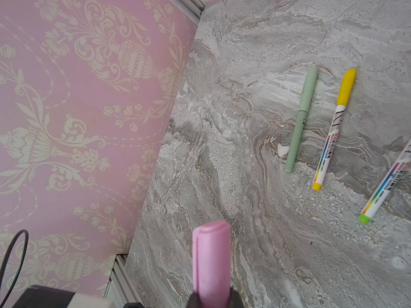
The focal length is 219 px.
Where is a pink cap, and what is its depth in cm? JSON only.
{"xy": [210, 253], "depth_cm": 8.1}
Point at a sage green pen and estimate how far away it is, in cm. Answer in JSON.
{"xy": [302, 121], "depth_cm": 29.7}
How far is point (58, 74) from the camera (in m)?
0.495
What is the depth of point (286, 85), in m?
0.340
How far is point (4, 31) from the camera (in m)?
0.429
